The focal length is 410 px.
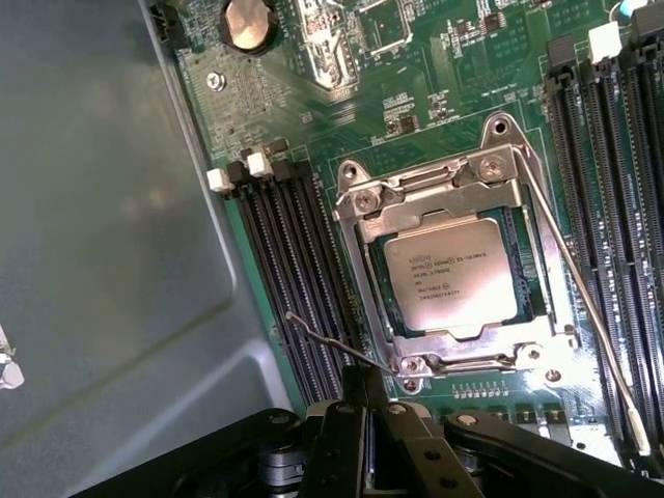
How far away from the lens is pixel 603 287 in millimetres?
139

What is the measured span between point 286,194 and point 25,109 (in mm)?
90

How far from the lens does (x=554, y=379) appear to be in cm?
15.5

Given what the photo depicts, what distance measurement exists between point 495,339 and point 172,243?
0.426 ft

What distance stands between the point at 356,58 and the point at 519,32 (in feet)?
0.181

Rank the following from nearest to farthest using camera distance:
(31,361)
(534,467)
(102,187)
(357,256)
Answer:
1. (534,467)
2. (31,361)
3. (102,187)
4. (357,256)

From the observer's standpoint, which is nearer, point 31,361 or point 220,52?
point 31,361

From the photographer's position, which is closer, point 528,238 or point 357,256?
point 528,238

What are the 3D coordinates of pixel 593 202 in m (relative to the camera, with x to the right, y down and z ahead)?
(0.086, -0.017, 0.133)

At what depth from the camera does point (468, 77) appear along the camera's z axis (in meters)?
0.139

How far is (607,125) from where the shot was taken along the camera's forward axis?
12.5cm

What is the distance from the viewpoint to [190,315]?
16.1cm

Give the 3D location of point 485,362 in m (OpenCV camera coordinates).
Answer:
(0.060, 0.042, 0.158)

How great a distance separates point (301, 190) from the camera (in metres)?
0.167

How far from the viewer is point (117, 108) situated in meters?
0.150

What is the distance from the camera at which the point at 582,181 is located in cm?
13.1

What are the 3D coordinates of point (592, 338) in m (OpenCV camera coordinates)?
(0.094, 0.031, 0.145)

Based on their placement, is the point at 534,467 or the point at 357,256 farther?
the point at 357,256

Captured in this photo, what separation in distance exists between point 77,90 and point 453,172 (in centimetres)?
13.1

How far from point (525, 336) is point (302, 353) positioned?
0.098m

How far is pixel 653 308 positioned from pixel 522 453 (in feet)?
0.282

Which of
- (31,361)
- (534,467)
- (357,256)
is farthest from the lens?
(357,256)

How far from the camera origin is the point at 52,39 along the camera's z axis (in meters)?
0.131
